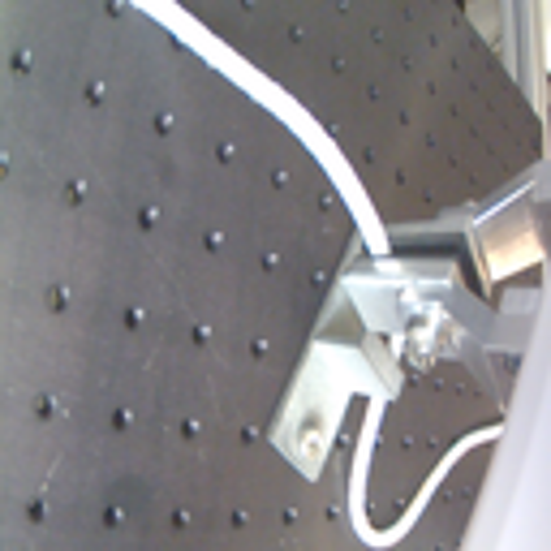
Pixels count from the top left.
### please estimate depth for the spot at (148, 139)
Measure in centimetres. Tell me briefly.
In this image, the depth of the spot at (148, 139) is roughly 14.6 centimetres.

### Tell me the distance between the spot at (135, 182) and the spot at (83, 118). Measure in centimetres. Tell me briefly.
The estimated distance from the spot at (83, 118) to the spot at (135, 182) is 2.3 centimetres.

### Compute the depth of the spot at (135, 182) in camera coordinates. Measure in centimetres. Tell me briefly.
The spot at (135, 182) is at a depth of 14.3 centimetres.

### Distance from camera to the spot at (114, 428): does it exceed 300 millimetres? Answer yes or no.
No.

